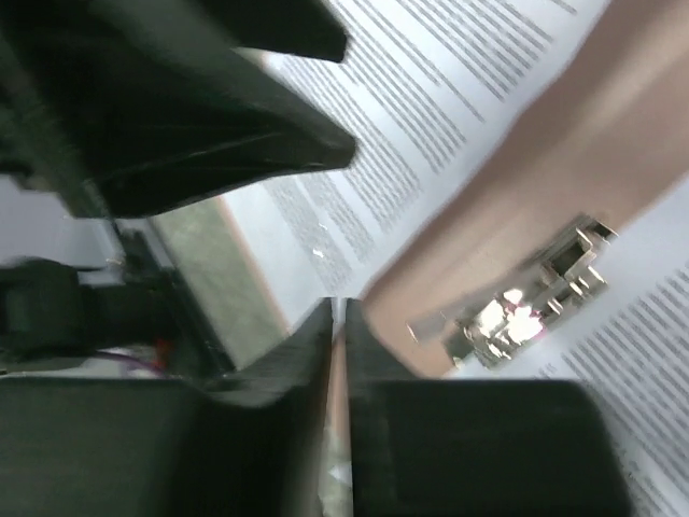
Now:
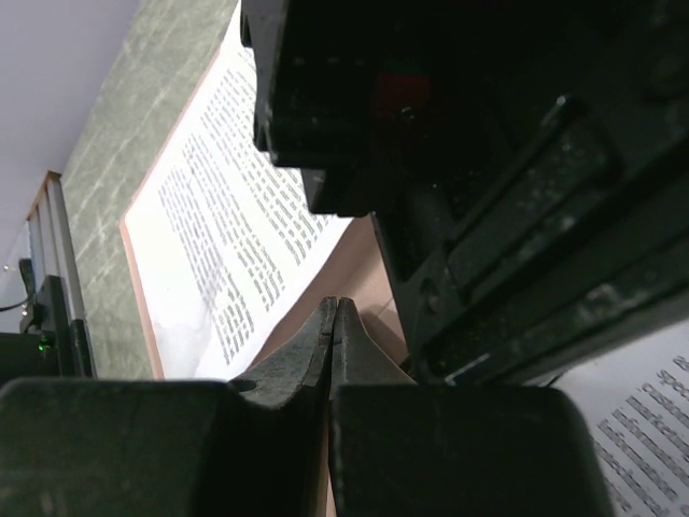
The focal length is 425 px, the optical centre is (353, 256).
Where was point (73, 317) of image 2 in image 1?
[162, 264]
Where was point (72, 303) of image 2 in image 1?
[157, 253]
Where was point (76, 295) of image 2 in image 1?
[160, 247]
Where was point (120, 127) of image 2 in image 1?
hidden
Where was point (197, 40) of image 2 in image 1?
hidden
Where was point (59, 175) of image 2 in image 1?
hidden
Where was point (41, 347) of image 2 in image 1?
[149, 293]
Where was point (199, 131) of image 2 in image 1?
hidden
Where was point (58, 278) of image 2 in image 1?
[137, 232]
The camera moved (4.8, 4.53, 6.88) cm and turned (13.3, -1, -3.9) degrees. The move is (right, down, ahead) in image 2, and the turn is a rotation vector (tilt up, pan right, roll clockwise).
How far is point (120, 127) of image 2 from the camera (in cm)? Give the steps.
In image 1: hidden, so can't triangulate
Depth by eye ≈ 39.2 cm
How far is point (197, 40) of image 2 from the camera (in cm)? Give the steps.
In image 1: hidden, so can't triangulate
Depth by eye ≈ 31.4 cm
